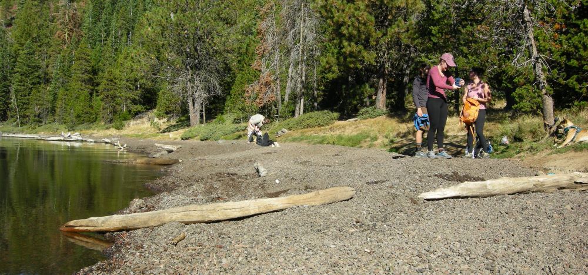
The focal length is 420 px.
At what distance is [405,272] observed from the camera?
4.17 meters

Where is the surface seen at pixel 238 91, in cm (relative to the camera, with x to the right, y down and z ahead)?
(-487, -402, 3662)

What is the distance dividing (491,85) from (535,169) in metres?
12.6

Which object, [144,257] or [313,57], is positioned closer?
[144,257]

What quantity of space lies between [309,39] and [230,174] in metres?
17.8

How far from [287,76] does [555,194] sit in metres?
25.8

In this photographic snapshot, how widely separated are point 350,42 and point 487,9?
12427 millimetres

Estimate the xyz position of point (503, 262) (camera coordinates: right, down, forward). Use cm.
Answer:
(210, 125, 420)

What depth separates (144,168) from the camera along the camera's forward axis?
1630 cm

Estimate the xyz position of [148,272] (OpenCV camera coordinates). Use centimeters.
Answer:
(-174, 161, 499)

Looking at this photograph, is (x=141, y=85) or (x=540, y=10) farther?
(x=141, y=85)

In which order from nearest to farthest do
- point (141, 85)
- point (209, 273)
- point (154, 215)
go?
point (209, 273)
point (154, 215)
point (141, 85)

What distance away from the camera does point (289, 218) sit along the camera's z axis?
616 cm

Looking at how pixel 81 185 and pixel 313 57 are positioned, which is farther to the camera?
pixel 313 57

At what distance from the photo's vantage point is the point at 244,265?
15.6 feet

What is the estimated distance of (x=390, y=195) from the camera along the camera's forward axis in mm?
6566

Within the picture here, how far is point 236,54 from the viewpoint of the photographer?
38.9 m

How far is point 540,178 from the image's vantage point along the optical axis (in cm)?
643

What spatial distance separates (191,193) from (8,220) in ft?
11.8

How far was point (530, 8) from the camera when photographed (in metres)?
12.0

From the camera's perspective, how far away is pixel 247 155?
52.3ft

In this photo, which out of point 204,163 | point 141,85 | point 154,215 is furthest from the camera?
point 141,85

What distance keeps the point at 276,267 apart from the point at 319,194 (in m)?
2.23
